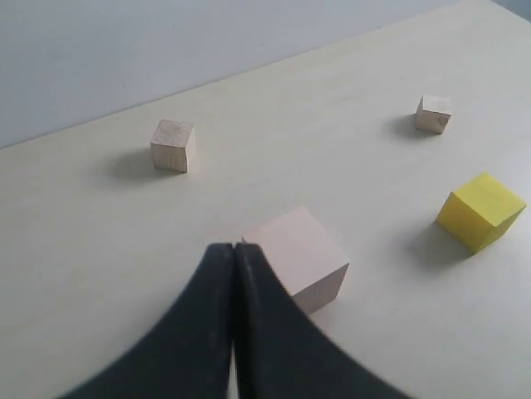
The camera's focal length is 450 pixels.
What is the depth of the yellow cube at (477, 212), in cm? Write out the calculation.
Physical size ≈ 8.2 cm
Endpoints: (457, 238), (500, 184)
Size in pixels = √((500 - 457)² + (238 - 184)²) = 69 px
Depth = focal length · physical size / size in pixels = 450 · 8.2 / 69 = 53.5 cm
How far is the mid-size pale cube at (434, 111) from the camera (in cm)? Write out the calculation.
Physical size ≈ 5.5 cm
Endpoints: (429, 131), (438, 96)
Size in pixels = √((438 - 429)² + (131 - 96)²) = 36 px
Depth = focal length · physical size / size in pixels = 450 · 5.5 / 36 = 68.8 cm
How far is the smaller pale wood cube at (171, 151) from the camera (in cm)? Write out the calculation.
Physical size ≈ 6.7 cm
Endpoints: (169, 169), (176, 121)
Size in pixels = √((176 - 169)² + (169 - 121)²) = 49 px
Depth = focal length · physical size / size in pixels = 450 · 6.7 / 49 = 61.5 cm
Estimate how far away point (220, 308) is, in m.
0.08
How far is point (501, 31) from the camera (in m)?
0.90
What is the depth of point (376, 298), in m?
0.51
